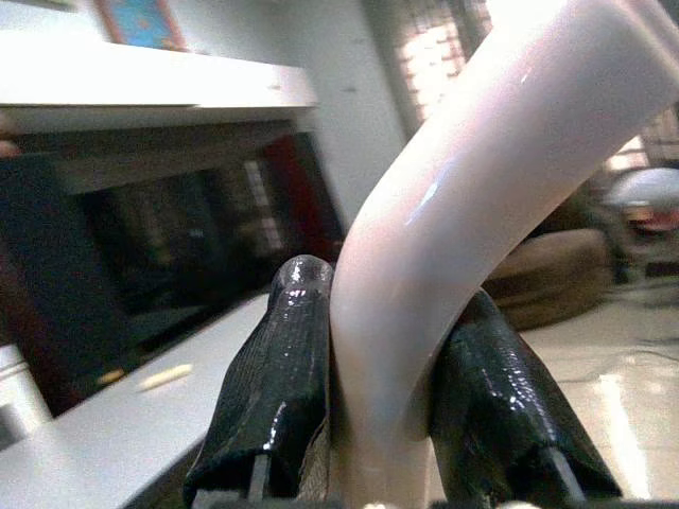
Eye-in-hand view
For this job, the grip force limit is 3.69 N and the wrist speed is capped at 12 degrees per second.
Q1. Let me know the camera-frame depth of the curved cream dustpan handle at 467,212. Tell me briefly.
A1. 6 cm, roughly.

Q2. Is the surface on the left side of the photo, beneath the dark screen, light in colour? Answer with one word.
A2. Yes

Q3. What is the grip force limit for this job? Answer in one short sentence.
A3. The grip force limit is 3.69 N.

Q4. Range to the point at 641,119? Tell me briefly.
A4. The depth is 6 cm.

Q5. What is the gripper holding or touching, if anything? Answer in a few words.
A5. A curved, glossy, pale tube-like object

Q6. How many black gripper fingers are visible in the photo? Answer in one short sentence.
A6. There are two black gripper fingers visible.

